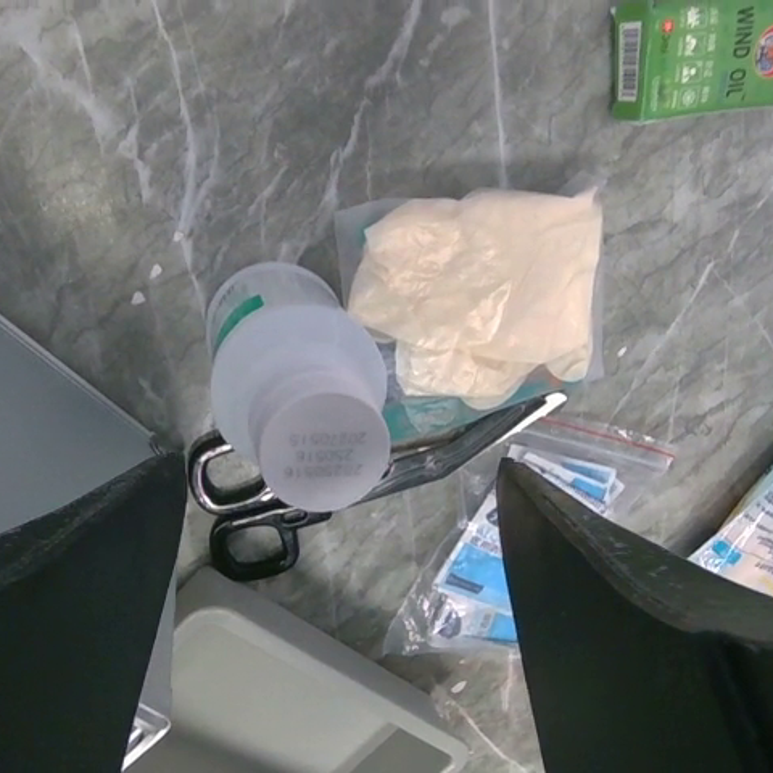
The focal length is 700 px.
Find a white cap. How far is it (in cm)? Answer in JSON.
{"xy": [319, 427], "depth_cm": 14.4}
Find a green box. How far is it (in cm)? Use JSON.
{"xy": [702, 52], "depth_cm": 21.1}
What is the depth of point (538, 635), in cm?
11.4
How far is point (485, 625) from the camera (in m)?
0.30
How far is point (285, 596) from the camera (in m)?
0.28
